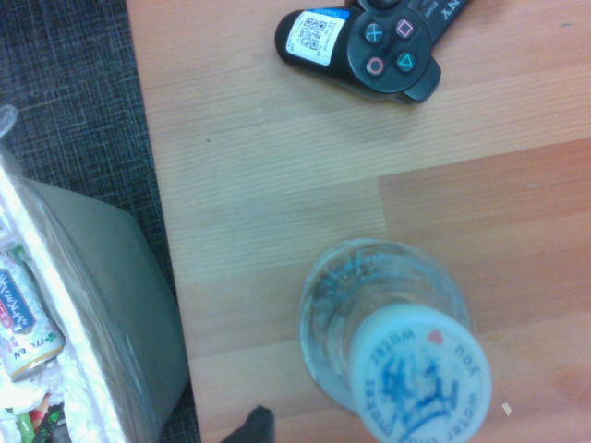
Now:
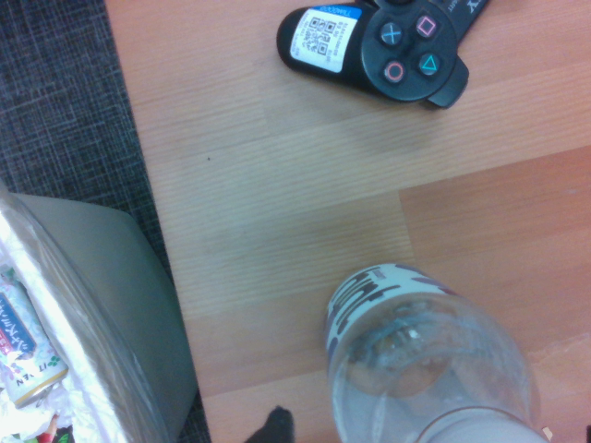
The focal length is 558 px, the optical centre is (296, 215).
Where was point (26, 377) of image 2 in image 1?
[23, 350]
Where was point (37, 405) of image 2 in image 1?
[31, 381]
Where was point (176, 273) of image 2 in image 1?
[172, 242]
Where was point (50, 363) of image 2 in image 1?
[47, 339]
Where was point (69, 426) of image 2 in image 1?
[61, 403]
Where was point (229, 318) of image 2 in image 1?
[218, 286]
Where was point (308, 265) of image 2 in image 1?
[293, 241]
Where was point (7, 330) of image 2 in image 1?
[9, 305]
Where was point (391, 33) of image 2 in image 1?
[374, 33]
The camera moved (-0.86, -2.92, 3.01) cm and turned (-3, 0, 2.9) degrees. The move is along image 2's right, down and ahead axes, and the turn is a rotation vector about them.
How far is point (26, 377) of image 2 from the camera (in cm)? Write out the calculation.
Match in image 1: (23, 350)
Lens distortion: small
Corrected for the turn = (23, 350) rotated by (3, 0, -2.9) degrees = (33, 333)
Parallax in y = 333 − 377 = -44 px
Pixels from centre = 333 − 215 = 118 px
Depth = (focal length × move down − pixels from centre × move ahead) / parallax = (558 × (-2.92) − 118 × 3.01) / (-44) = (-1629.36 − 355.18) / (-44) = -1984.54 / (-44) = 45.1 cm
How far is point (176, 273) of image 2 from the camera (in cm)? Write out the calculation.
Match in image 1: (172, 242)
Lens distortion: small
Corrected for the turn = (172, 242) rotated by (3, 0, -2.9) degrees = (173, 219)
Parallax in y = 219 − 273 = -54 px
Pixels from centre = 219 − 215 = 4 px
Depth = (focal length × move down − pixels from centre × move ahead) / parallax = (558 × (-2.92) − 4 × 3.01) / (-54) = (-1629.36 − 12.04) / (-54) = -1641.4 / (-54) = 30.4 cm
